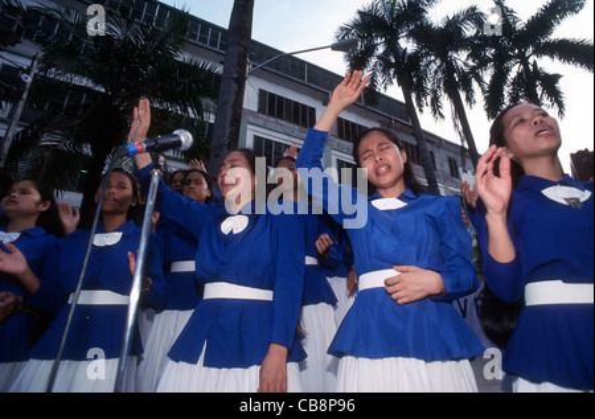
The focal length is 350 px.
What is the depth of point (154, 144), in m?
1.95
